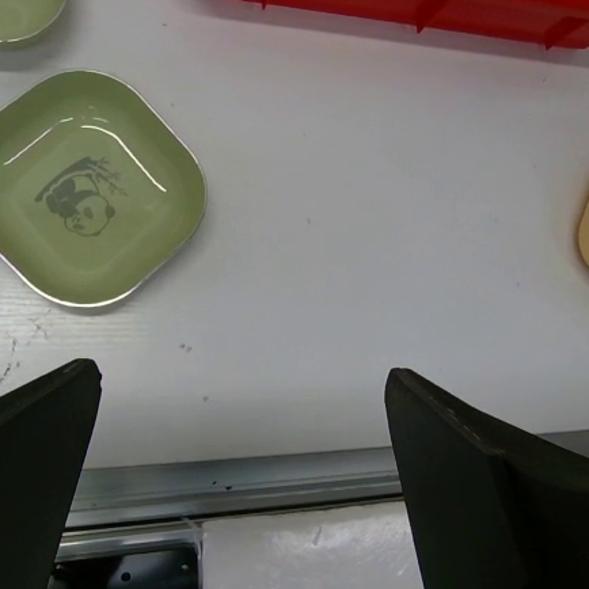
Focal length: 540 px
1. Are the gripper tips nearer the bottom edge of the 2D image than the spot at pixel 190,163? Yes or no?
yes
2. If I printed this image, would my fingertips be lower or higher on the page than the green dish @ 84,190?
lower
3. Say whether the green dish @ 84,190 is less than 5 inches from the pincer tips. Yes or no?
no
